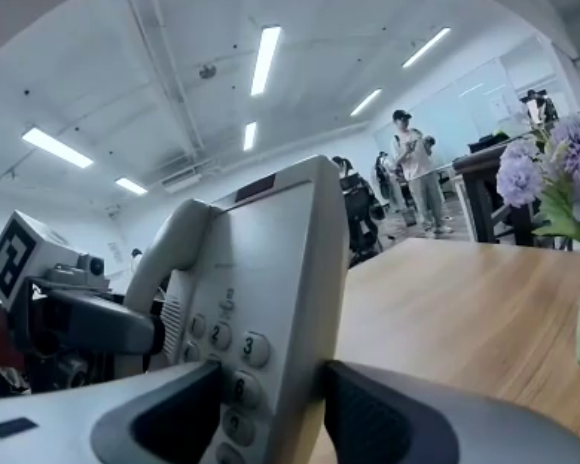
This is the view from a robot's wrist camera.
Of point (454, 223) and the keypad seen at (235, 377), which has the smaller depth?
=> The keypad seen at (235, 377) is in front.
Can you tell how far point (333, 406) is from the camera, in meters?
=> 0.076 meters from the camera.
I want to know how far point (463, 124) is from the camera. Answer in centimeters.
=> That's 385.4 centimeters.
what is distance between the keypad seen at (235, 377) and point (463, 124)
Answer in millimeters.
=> Best guess: 5708 millimeters.
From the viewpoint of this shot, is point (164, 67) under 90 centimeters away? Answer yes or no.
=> No
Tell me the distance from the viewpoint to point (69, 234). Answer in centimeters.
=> 303.1 centimeters or so.
